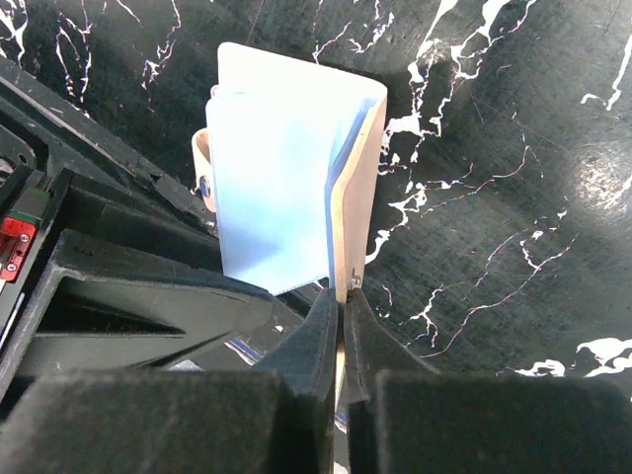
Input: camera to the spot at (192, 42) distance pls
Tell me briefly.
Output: About 199 millimeters from the camera.
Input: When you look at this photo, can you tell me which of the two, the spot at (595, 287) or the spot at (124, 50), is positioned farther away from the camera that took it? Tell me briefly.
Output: Looks like the spot at (124, 50).
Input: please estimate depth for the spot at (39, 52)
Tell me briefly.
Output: It's about 241 millimeters away.
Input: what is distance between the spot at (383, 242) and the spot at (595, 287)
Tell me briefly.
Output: About 97 millimeters.
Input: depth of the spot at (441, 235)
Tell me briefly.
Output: Depth: 197 millimeters.
